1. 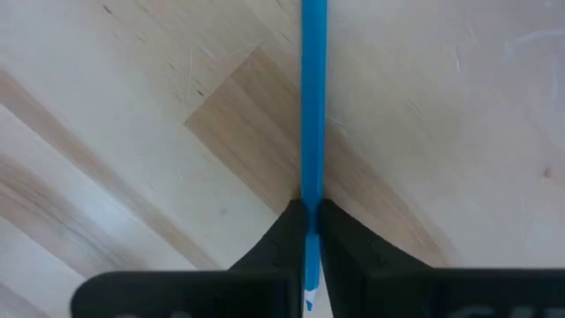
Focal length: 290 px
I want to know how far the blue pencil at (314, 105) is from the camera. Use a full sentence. The photo places the blue pencil at (314, 105) at a depth of 8.0 centimetres.
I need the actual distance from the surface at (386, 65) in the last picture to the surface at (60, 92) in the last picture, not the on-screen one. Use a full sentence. Between the surface at (386, 65) in the last picture and the surface at (60, 92) in the last picture, the distance is 9.1 centimetres.
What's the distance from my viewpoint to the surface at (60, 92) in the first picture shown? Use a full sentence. The distance from the camera to the surface at (60, 92) in the first picture shown comes out to 8.1 centimetres.
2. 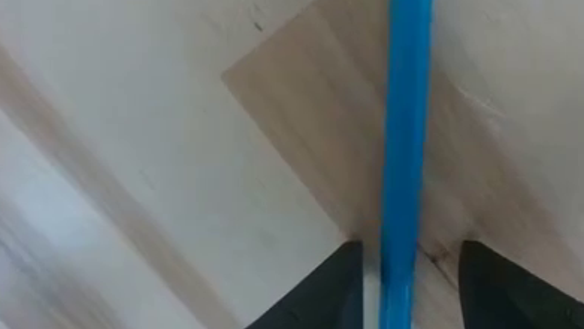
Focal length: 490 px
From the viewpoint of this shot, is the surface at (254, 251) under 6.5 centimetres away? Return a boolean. False
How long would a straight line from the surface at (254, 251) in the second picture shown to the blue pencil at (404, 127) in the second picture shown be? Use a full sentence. The distance separating the surface at (254, 251) in the second picture shown and the blue pencil at (404, 127) in the second picture shown is roughly 3.6 centimetres.
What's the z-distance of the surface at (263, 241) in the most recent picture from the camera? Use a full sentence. The camera is separated from the surface at (263, 241) in the most recent picture by 9.1 centimetres.
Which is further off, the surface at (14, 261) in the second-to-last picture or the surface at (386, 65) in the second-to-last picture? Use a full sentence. Comparing the surface at (14, 261) in the second-to-last picture with the surface at (386, 65) in the second-to-last picture, the object at greater depth is the surface at (14, 261) in the second-to-last picture.
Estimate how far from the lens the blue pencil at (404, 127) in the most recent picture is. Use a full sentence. The range from the camera to the blue pencil at (404, 127) in the most recent picture is 8.0 centimetres.
